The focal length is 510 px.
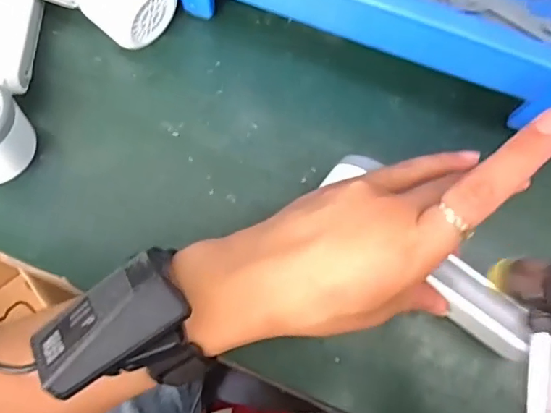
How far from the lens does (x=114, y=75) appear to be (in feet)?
1.240

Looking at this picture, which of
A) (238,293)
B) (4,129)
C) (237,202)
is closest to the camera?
(238,293)

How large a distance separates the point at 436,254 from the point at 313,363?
0.428 ft

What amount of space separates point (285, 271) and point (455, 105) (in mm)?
206

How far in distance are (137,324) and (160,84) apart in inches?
8.98

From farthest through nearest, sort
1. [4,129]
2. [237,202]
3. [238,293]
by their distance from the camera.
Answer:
[237,202] > [4,129] > [238,293]

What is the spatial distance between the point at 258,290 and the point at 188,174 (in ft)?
0.472

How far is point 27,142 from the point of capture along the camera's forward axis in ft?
1.121

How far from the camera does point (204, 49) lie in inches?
15.42

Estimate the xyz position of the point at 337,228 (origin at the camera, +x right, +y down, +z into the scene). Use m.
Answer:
(0.029, 0.011, 0.254)

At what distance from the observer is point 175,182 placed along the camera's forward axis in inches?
14.39

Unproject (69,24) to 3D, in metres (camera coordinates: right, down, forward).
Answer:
(-0.159, -0.140, 0.381)

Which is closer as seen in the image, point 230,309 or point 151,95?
point 230,309

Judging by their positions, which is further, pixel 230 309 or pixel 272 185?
pixel 272 185

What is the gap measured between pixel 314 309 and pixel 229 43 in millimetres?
232

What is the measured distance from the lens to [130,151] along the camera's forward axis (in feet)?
1.202

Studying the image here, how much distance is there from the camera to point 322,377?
337mm

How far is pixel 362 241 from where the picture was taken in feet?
0.823

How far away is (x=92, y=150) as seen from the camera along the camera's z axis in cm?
36.5

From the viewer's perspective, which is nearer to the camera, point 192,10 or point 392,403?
point 392,403

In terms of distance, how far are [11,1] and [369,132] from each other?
0.282 m

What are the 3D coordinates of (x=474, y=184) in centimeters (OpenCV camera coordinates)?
(8.9, -1.0, 24.1)

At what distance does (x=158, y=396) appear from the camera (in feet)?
1.530
